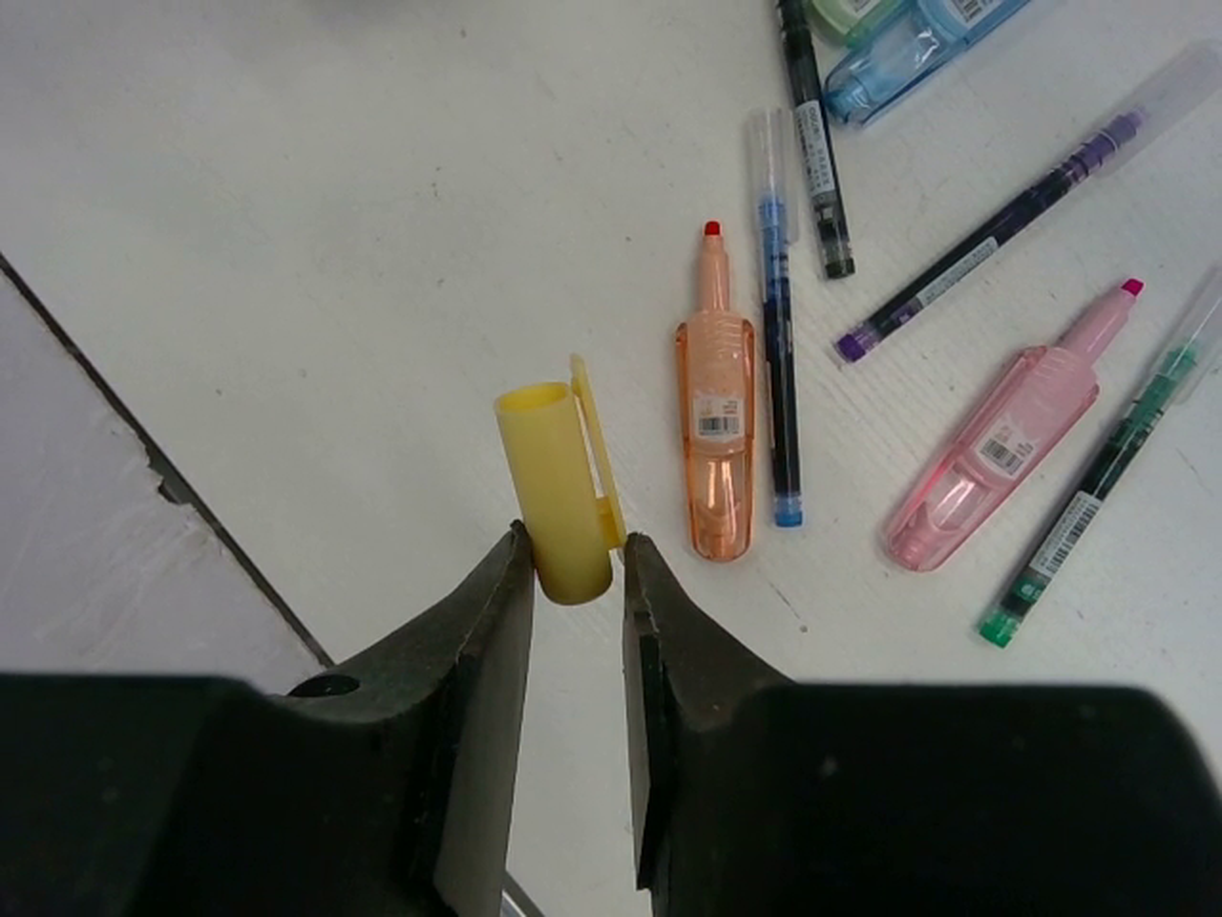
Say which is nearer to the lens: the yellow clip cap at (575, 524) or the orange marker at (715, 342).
The yellow clip cap.

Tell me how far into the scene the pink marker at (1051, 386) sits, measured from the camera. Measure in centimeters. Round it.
Approximately 24 centimeters.

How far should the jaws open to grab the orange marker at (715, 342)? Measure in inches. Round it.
Something like 1 inch.

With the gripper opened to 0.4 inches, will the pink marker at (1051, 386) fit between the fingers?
No

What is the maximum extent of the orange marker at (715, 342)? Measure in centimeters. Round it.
It's about 12 centimeters long.

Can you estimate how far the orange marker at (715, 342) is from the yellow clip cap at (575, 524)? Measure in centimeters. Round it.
Around 14 centimeters, point to point.

